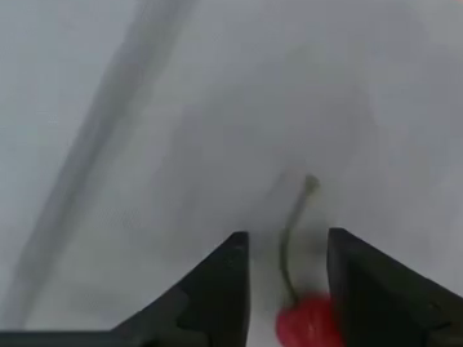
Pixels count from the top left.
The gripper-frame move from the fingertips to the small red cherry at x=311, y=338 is 0.7cm to the right, 2.6cm down and 0.3cm back.
